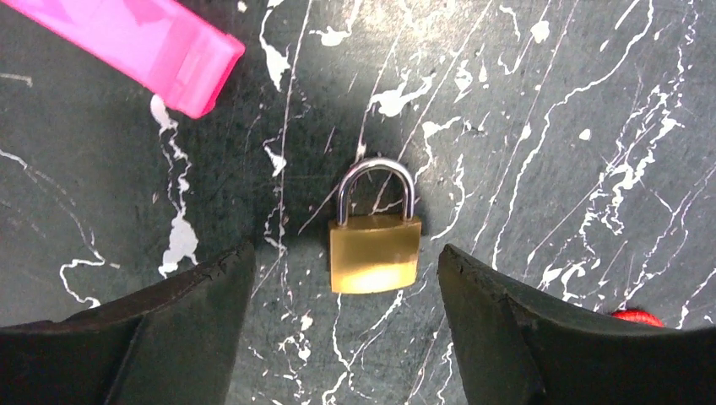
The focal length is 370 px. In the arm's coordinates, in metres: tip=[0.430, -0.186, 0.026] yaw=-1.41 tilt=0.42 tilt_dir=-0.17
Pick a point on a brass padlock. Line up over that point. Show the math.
Brass padlock: at (376, 244)
Where the gripper would land: (345, 249)
Error right in the image: about 0.011 m
Error up in the image: about 0.005 m
Image right, in the arm's axes = (cos(yaw), sin(yaw)) = (cos(-1.41), sin(-1.41)) = (0.160, -0.987)
Image up, in the arm's axes = (-sin(yaw), cos(yaw)) = (0.987, 0.160)
Move = error right * image right + error up * image up = 0.011 * (0.160, -0.987) + 0.005 * (0.987, 0.160) = (0.007, -0.010) m
Target = tip + move = (0.430, -0.186) + (0.007, -0.010) = (0.437, -0.196) m
Length of the move = sqrt(0.007^2 + (-0.010)^2) = 0.012 m
Lined up already (within 0.02 m)? 0.012 < 0.02, so yes
